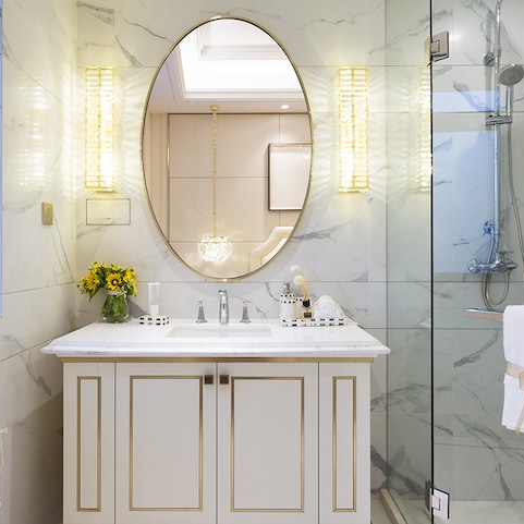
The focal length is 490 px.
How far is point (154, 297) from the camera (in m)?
2.289
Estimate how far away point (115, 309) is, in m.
2.254
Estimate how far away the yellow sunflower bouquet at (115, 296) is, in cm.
224.8
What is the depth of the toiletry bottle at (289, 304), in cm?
222.9
